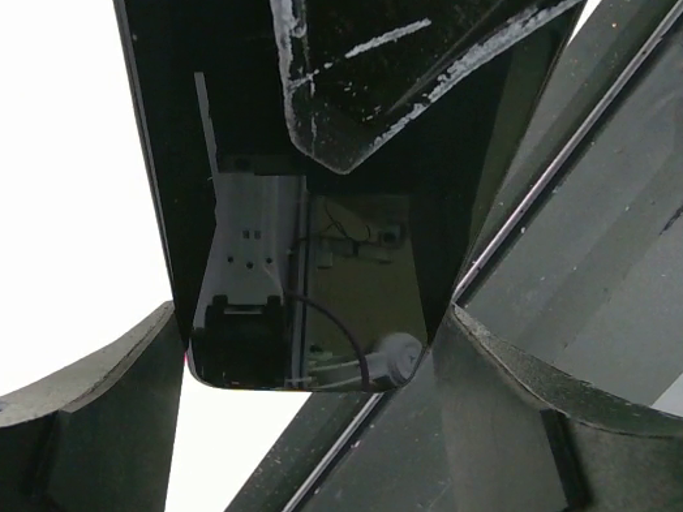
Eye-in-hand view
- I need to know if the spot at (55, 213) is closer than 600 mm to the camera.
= Yes.
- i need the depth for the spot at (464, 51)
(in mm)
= 72
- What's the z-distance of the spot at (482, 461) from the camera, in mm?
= 104
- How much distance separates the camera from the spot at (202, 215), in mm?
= 100
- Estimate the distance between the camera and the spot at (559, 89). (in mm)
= 248
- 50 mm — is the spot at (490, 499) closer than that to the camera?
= No.
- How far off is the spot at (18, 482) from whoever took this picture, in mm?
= 60
